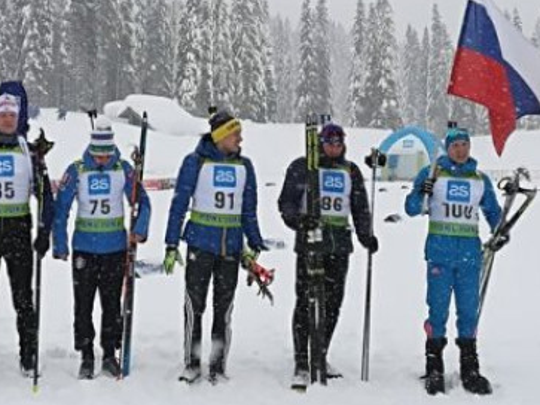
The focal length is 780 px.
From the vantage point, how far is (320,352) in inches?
277

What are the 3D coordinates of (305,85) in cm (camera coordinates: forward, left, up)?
(7292, -326, 1088)

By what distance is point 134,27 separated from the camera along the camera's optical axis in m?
65.9

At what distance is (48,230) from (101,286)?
0.71 m

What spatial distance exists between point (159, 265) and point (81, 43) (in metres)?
53.7

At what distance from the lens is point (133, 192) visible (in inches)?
275

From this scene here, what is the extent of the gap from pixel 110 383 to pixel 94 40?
60464mm

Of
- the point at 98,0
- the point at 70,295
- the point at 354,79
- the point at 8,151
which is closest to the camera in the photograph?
the point at 8,151

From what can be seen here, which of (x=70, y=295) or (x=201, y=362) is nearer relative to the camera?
(x=201, y=362)

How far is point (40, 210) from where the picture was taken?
6755 millimetres

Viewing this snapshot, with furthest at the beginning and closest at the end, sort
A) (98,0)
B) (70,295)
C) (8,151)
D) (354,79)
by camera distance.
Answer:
1. (354,79)
2. (98,0)
3. (70,295)
4. (8,151)

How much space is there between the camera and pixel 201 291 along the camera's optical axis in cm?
705

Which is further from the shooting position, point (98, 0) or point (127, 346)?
point (98, 0)

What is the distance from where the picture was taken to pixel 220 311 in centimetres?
708

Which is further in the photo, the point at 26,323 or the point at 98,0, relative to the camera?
the point at 98,0

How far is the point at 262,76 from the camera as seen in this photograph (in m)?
67.3

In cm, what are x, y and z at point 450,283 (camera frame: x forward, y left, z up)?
(726, -158, -72)

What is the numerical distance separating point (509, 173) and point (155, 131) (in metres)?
22.9

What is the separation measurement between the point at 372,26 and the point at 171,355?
67.3m

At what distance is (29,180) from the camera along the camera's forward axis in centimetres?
673

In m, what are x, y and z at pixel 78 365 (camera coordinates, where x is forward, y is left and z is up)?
(7.09, 1.77, -1.51)

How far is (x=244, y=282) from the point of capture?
1210cm

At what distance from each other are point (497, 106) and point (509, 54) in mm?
538
